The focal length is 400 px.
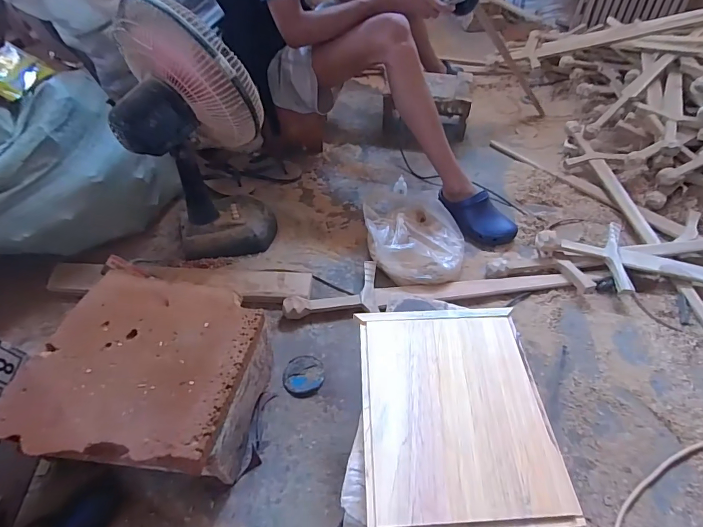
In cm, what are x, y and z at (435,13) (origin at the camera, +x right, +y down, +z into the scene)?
(22.4, -66.0, 102.9)

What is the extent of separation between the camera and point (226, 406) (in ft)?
2.16

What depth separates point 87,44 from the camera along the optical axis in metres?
1.11

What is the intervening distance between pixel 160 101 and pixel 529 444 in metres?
0.91

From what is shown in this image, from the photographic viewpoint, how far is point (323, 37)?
1054 millimetres

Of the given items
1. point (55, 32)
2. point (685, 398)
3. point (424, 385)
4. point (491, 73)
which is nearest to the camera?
point (424, 385)

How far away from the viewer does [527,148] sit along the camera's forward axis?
1440 millimetres

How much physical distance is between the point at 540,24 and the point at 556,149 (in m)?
1.43

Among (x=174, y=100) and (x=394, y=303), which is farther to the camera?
(x=174, y=100)

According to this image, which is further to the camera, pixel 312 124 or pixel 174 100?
pixel 312 124

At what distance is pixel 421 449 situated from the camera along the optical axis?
550 mm

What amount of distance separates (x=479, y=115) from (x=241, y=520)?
149.4 centimetres

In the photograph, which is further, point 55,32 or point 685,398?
point 55,32

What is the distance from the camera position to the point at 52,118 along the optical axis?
2.960 ft

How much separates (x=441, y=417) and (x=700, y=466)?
1.888 feet

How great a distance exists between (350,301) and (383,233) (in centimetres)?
21.0

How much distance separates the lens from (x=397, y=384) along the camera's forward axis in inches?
24.39

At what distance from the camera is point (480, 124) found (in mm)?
1505

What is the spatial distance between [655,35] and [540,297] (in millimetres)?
1324

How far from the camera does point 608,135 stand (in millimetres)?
1458

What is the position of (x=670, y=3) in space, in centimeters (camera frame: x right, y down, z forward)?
(163.1, -132.5, 188.9)

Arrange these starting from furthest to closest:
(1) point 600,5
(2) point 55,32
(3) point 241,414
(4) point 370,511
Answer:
(1) point 600,5, (2) point 55,32, (3) point 241,414, (4) point 370,511

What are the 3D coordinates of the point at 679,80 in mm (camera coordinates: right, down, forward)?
(1199, -668, 1352)
